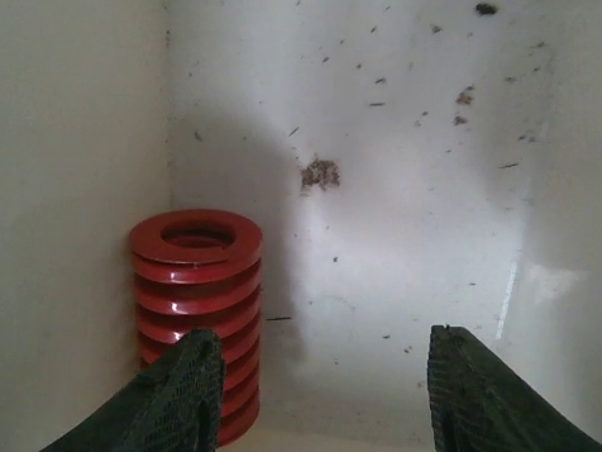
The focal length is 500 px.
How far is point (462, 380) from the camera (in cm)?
7.5
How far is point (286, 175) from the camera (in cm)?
12.5
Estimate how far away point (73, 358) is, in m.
0.095
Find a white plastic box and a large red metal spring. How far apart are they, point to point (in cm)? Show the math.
White plastic box: at (421, 147), depth: about 11.8 cm
Large red metal spring: at (196, 318), depth: about 10.5 cm
Difference across the image: about 6.3 cm
Depth difference = 11.8 - 10.5 = 1.3 cm
Straight-line distance = sqrt(difference across the image^2 + depth difference^2) = sqrt(6.3^2 + 1.3^2) = 6.4 cm
